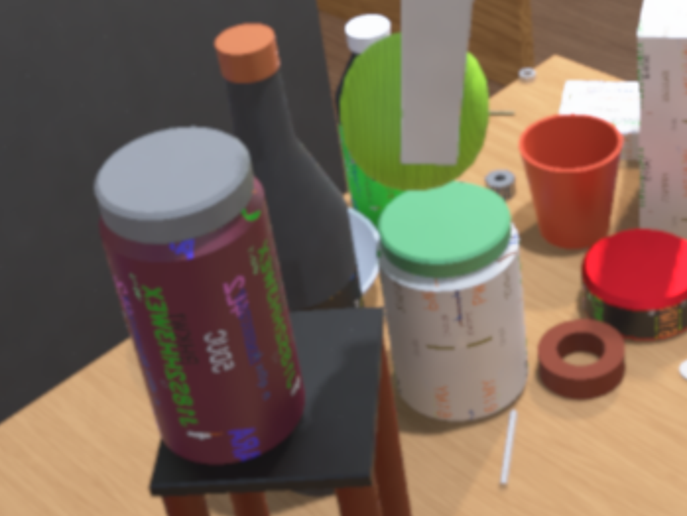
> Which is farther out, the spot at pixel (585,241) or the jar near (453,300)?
The spot at pixel (585,241).
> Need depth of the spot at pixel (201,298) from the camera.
541 millimetres.
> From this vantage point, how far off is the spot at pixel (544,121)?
1010 millimetres.
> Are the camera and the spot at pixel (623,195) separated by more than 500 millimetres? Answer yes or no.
Yes.
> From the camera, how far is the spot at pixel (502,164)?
1109 millimetres.
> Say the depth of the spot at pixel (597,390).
890 millimetres.
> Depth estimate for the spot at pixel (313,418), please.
618 millimetres.
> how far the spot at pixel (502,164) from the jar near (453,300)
307 millimetres.
